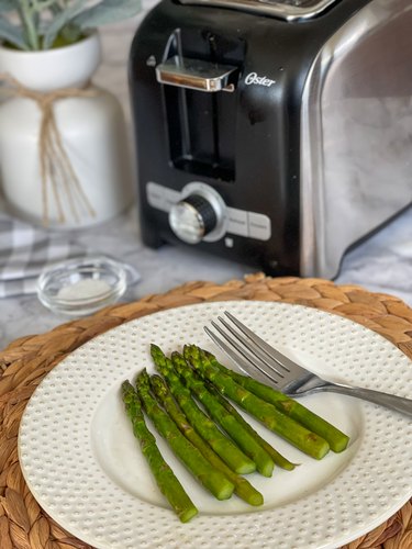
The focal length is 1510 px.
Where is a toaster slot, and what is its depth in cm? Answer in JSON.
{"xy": [200, 107], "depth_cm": 104.1}
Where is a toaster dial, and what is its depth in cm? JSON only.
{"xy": [198, 214], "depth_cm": 104.7}
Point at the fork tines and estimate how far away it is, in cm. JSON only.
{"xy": [249, 350], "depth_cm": 93.0}
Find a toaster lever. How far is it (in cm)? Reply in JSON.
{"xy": [196, 75], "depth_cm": 100.6}
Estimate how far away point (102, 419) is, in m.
0.901
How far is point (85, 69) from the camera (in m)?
1.135
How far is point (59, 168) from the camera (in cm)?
113.9
